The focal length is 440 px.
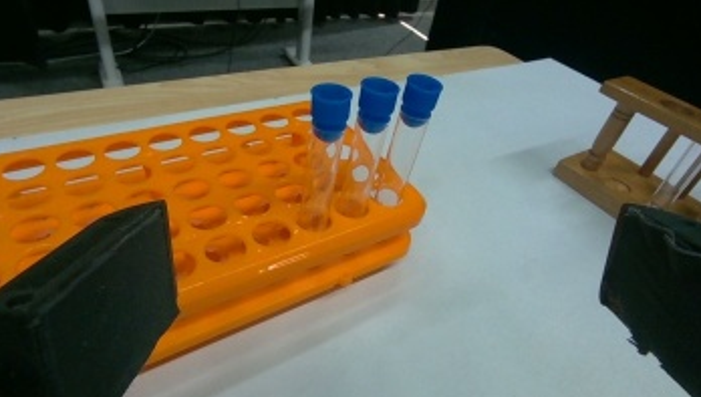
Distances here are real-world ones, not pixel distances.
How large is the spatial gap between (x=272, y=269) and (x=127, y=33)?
2.058 metres

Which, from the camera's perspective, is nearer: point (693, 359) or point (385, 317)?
point (693, 359)

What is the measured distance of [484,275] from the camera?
10.61 inches

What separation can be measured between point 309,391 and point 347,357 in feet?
0.084

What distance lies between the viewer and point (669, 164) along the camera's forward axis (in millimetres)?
409

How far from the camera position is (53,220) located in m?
0.191

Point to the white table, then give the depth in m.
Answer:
(482, 313), 0.247 m

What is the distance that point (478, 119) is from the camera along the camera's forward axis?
425 mm

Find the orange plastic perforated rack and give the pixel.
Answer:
[176, 210]

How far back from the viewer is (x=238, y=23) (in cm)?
214.4

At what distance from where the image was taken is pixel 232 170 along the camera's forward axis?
235mm

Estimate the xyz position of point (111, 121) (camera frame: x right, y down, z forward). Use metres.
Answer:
(-0.201, -0.064, 0.365)

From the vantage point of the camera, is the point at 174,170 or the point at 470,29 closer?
the point at 174,170

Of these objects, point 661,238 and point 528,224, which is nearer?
point 661,238

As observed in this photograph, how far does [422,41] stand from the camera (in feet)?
7.757

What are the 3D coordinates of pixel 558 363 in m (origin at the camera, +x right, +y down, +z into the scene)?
(0.109, 0.087, 0.228)

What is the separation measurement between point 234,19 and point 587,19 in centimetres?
159.7

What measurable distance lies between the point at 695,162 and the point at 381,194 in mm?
227

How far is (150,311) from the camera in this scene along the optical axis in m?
0.075
